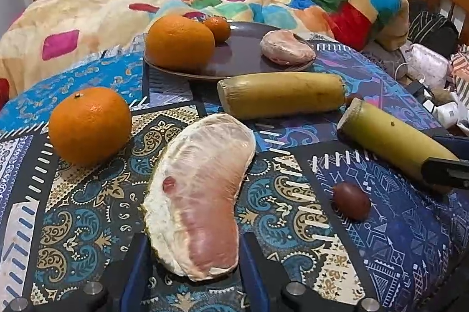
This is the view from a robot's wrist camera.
### If this photo were flipped vertically, top to bottom, would the loose orange at 88,124 be on the left or right side of the peeled pomelo wedge?
A. left
B. right
A. left

### Cropping away the lower part of the picture bit by bit, which of the loose orange at 88,124 or the peeled pomelo wedge is the last to remain?
A. the peeled pomelo wedge
B. the loose orange
B. the loose orange

### Which way in the image would the peeled pomelo wedge need to slide to cover the loose orange at 88,124, left or right?
A. left
B. right
A. left

